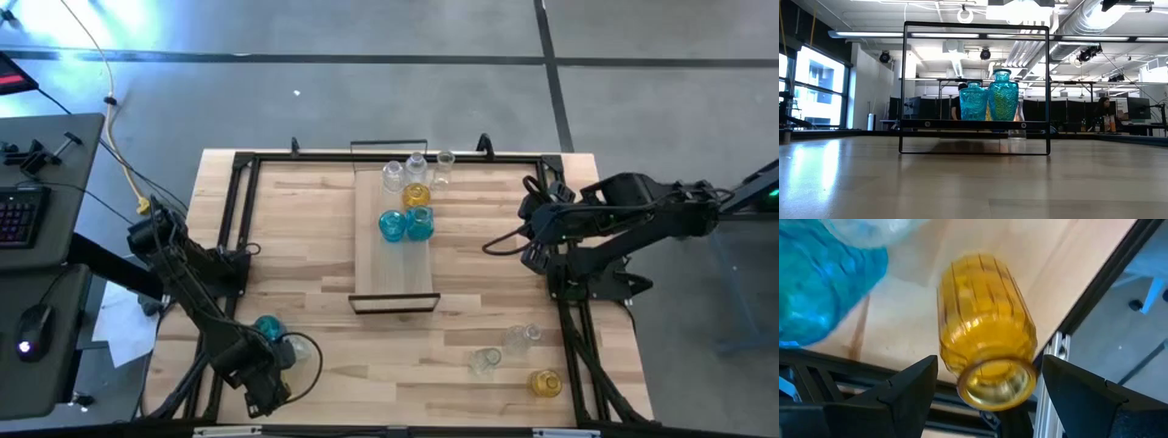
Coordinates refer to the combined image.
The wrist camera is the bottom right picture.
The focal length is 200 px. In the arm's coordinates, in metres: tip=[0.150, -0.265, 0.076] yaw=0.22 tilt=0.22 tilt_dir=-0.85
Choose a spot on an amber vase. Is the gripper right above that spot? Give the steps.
Amber vase: pixel (985, 356)
Spot straight below the gripper: (993, 364)
Error right in the image ≈ -0.006 m
Error up in the image ≈ 0.017 m
Image right, in the arm's axes = (cos(yaw), sin(yaw)) = (cos(0.22), sin(0.22)) = (0.976, 0.218)
Image up, in the arm's axes = (-sin(yaw), cos(yaw)) = (-0.218, 0.976)
Move = error right × image right + error up × image up = -0.006 × (0.976, 0.218) + 0.017 × (-0.218, 0.976) = (-0.010, 0.015) m
Target = tip + move = (0.150, -0.265) + (-0.010, 0.015) = (0.140, -0.250) m
Distance to move = √((-0.010)² + 0.015²) = 0.018 m
Lined up (within 0.02 m)? 0.018 < 0.02, so yes
